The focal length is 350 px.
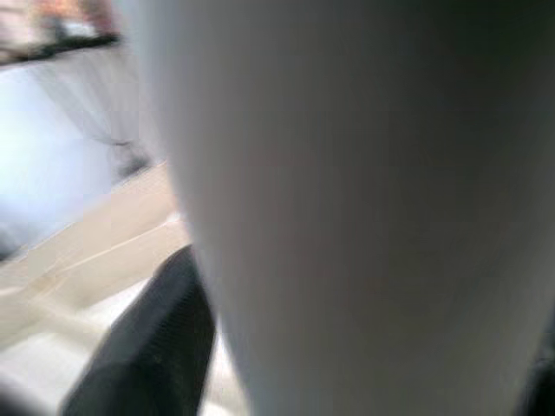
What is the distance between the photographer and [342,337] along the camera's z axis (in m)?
0.062

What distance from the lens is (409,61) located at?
0.145ft

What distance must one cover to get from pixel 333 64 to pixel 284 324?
0.147 feet

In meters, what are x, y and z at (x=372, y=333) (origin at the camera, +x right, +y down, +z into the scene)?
(0.016, 0.022, 0.061)

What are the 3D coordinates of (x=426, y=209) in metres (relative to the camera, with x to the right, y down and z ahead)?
(0.022, 0.001, 0.051)

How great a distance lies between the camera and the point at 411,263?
55mm

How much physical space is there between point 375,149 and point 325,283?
0.024m

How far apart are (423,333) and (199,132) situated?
5.0 centimetres

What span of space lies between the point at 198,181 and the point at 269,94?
0.019 meters

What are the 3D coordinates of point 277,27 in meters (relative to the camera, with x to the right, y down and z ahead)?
(0.000, -0.023, 0.045)

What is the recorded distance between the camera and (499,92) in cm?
4.5

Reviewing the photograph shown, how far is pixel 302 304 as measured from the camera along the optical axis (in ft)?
0.201

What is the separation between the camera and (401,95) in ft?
0.150

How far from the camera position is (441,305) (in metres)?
0.058

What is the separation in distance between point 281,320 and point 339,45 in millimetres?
46

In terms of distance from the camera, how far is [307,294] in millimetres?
60

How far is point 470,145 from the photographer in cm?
4.8
